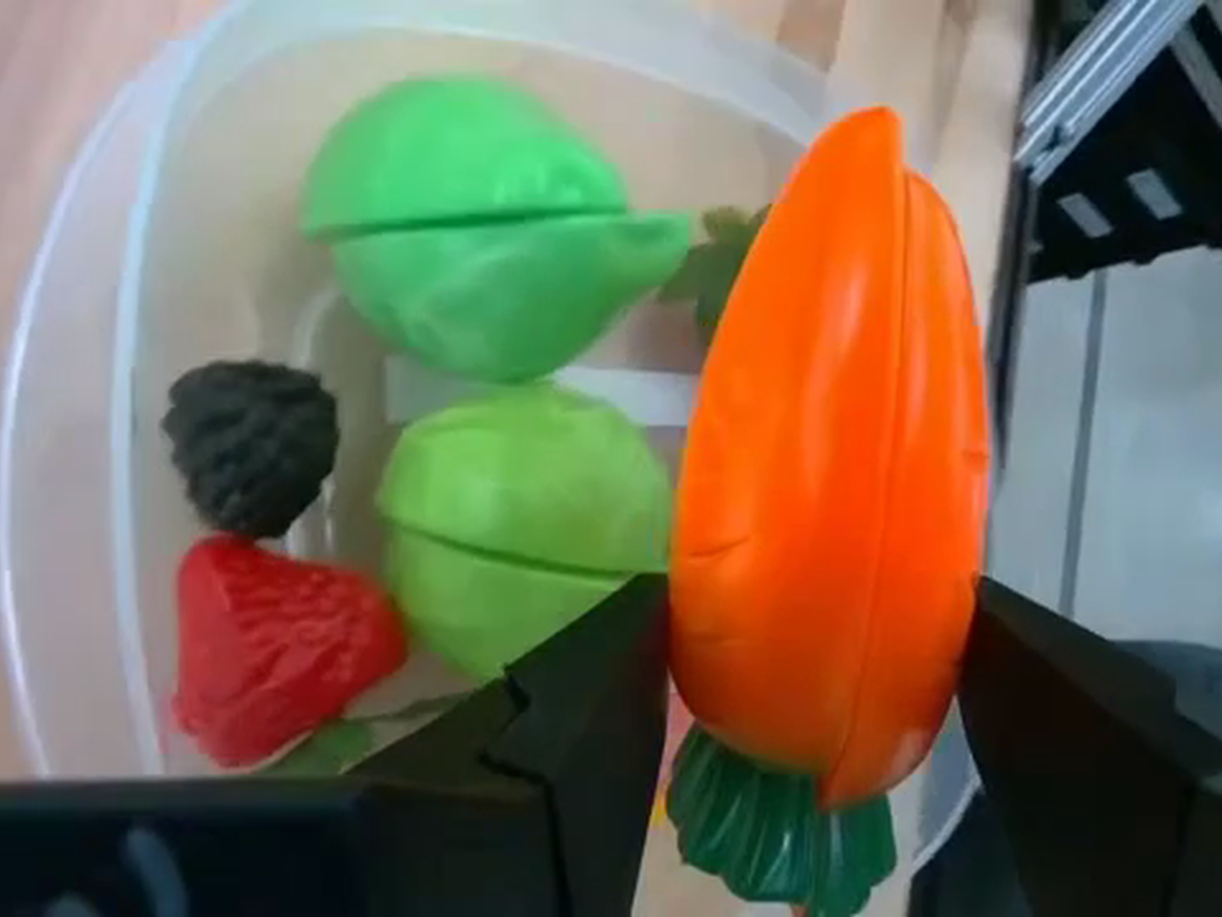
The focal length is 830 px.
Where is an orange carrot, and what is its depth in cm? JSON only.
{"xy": [823, 436], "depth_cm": 8.6}
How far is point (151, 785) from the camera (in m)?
0.035
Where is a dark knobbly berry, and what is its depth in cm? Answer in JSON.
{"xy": [250, 439], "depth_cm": 12.1}
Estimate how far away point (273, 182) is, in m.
0.158
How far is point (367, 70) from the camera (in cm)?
17.9
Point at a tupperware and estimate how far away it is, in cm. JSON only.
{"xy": [103, 304], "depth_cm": 13.9}
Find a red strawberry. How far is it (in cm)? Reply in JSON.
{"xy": [271, 645], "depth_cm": 11.8}
